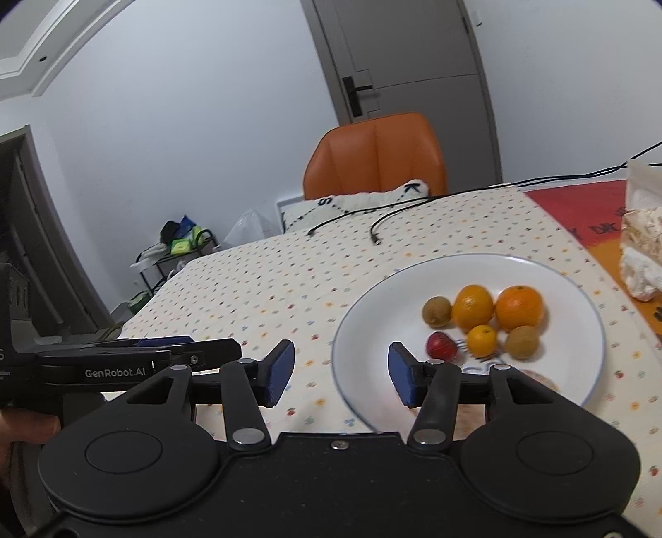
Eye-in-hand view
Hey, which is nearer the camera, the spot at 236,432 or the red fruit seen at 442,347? the spot at 236,432
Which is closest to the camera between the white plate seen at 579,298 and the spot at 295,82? the white plate seen at 579,298
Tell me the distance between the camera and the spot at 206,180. approx. 179.5 centimeters
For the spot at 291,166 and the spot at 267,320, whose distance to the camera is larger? the spot at 291,166
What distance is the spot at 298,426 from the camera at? approx. 21.8 centimeters
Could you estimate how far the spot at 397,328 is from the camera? approx. 26.9 centimeters
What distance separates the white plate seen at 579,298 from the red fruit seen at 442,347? approx. 12.2 centimeters
